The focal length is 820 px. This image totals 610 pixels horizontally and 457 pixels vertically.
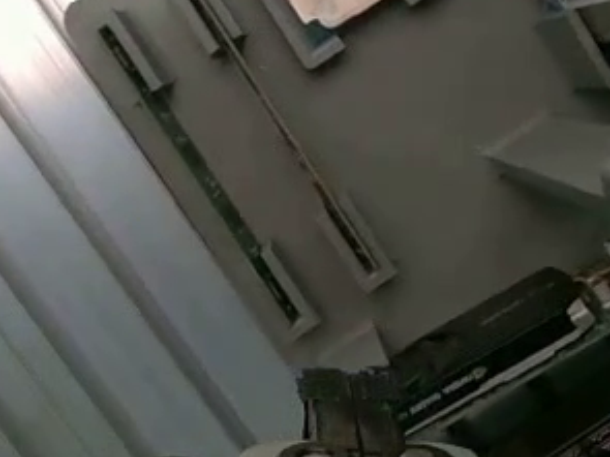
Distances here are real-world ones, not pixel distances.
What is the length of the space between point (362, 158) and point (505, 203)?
0.062 m

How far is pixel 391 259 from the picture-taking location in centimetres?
34.1

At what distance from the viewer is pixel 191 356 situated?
357 millimetres

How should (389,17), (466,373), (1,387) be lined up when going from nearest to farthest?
(466,373)
(389,17)
(1,387)

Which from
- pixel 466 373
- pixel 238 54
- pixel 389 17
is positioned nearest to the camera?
pixel 466 373

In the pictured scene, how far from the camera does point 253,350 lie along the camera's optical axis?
1.171 feet

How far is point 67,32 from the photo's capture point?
328 millimetres

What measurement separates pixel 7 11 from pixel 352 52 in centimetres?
14.5

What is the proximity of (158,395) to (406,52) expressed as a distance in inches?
7.10

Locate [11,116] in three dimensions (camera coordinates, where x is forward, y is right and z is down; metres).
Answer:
(0.339, -0.124, -0.047)

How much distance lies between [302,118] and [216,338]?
0.102 m

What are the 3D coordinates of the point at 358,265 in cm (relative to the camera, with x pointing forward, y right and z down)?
(32.4, 2.1, 1.4)

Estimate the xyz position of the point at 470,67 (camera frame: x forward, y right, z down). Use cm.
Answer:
(32.8, 6.8, -6.6)

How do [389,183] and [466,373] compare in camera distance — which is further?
[389,183]

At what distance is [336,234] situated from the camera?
1.059ft

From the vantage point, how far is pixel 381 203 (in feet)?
1.106

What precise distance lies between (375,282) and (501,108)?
0.290 feet

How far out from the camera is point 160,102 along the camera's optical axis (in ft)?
1.050

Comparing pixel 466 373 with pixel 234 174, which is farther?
pixel 234 174

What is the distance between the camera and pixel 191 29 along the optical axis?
0.323 meters

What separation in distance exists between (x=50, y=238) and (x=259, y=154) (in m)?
0.097

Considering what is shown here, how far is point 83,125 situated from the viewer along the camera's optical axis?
0.339m

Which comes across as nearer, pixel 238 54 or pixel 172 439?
pixel 238 54
